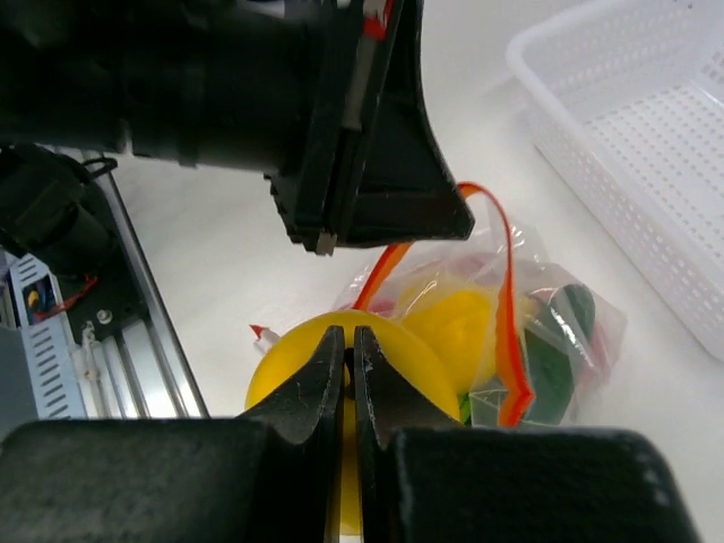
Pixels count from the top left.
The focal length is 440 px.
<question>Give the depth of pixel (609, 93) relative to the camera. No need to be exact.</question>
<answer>18 inches</answer>
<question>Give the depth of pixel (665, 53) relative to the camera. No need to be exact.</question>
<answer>18 inches</answer>
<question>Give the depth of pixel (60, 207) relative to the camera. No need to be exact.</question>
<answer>14 inches</answer>
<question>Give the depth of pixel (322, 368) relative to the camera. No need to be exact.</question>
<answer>4 inches</answer>
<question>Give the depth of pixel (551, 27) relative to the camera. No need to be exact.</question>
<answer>15 inches</answer>
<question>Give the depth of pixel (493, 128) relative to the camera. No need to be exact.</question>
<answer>19 inches</answer>
